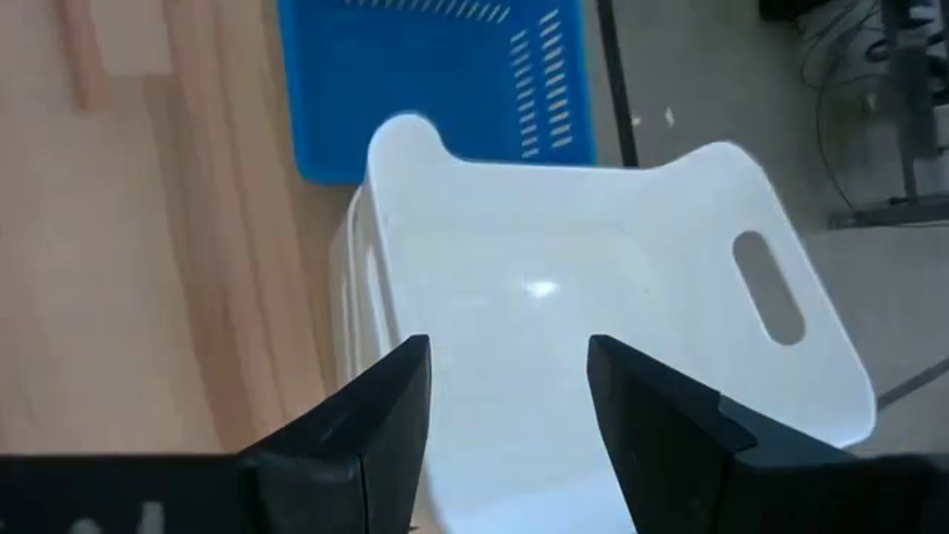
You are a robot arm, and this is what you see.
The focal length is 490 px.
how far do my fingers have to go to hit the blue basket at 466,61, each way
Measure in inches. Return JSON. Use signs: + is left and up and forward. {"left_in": 0.7, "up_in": 3.2, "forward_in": 15.7}
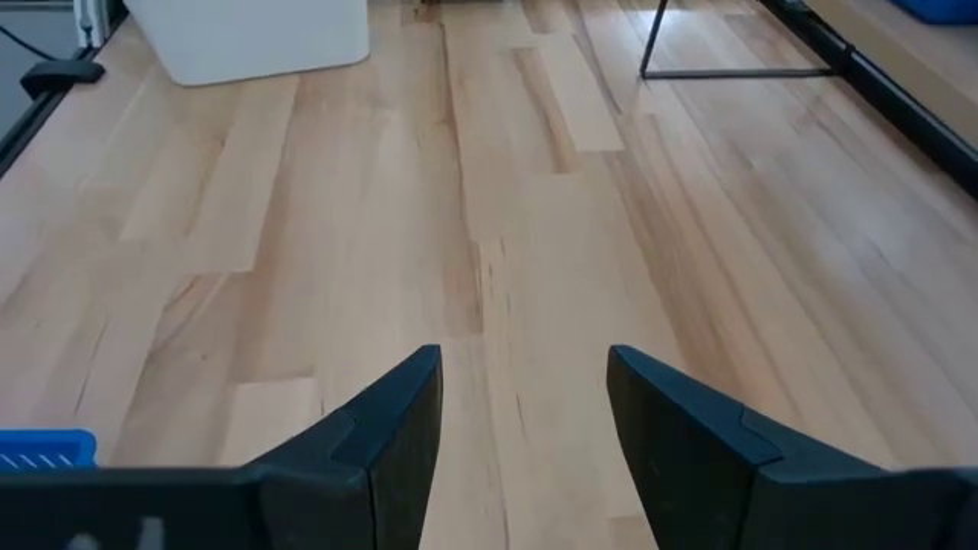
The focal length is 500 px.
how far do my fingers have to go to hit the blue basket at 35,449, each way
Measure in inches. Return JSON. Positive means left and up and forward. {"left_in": 7.0, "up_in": -2.7, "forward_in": 2.1}
